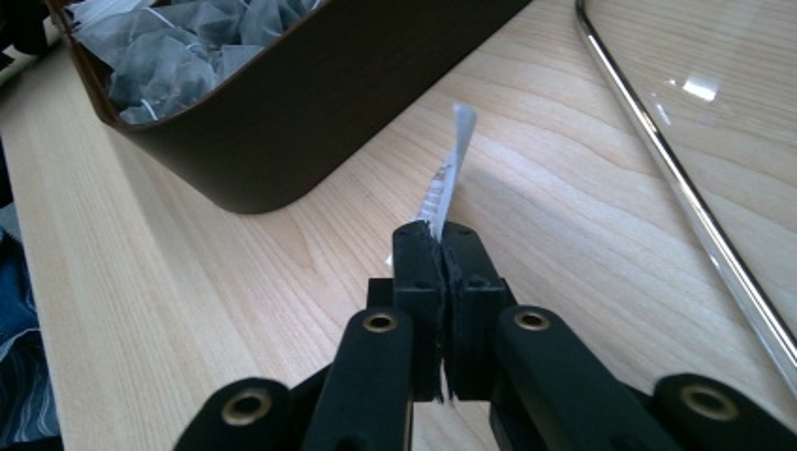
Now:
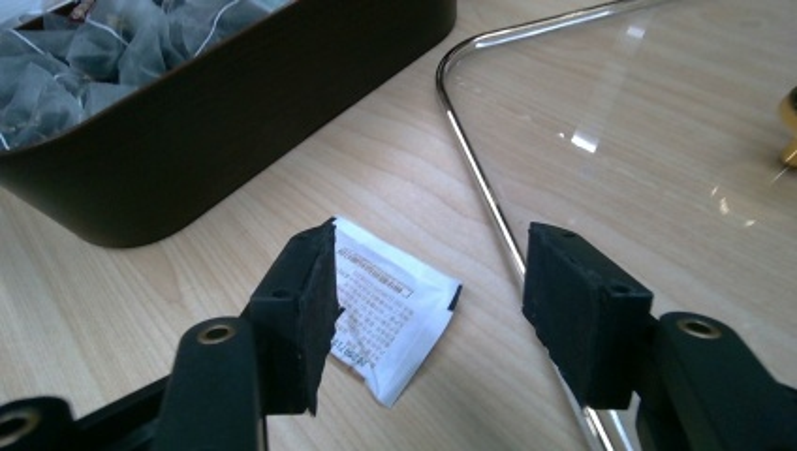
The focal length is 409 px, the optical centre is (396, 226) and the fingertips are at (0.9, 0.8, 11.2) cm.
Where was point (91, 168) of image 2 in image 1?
[226, 134]
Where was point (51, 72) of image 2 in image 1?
[184, 43]
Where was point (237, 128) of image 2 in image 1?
[358, 84]
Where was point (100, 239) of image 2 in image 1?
[234, 206]
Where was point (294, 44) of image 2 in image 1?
out of view
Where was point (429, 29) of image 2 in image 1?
out of view
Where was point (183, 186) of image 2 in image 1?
[307, 150]
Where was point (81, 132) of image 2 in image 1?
[216, 97]
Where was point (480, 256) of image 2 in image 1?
[647, 214]
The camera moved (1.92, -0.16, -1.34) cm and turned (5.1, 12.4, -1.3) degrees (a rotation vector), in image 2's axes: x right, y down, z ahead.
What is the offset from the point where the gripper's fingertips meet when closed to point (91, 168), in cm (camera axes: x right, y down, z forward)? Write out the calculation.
Same point in image 1: (226, 134)
Lens distortion: small, but the shift is too small to rely on once the turn is undone
Depth by eye ~ 14.6 cm
Right of the camera = (x - centre x) * depth / focal length = (91 - 396) * 14.6 / 409 = -10.9 cm
Down from the camera = (y - centre y) * depth / focal length = (168 - 226) * 14.6 / 409 = -2.1 cm
Offset = (right, down, depth) - fingertips = (-10.9, -2.1, 14.6) - (0.9, 0.8, 11.2) = (-11.8, -2.9, 3.4) cm
If I closed now, would that point be between the fingertips? no
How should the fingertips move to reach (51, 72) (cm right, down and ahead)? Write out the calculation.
Same point in image 1: (184, 43)
Lens distortion: small
Without the rotation = (184, 43) rotated by (-5.1, -12.4, 1.3) degrees = (72, 55)
Disparity in x = 72 - 51 = 21 px
Pixels from centre = 72 - 396 = -324 px
Depth = (focal length * move right - pixels from centre * move ahead) / disparity = (409 * 1.92 - (-324) * (-1.34)) / 21 = (785.28 - 434.16) / 21 = 351.12 / 21 = 16.7 cm
Right of the camera ~ -14.2 cm
Down from the camera ~ -6.4 cm
Offset = (right, down, depth) - fingertips = (-14.2, -6.4, 16.7) - (0.9, 0.8, 11.2) = (-15.1, -7.2, 5.5) cm
If I closed now, would that point be between the fingertips? no
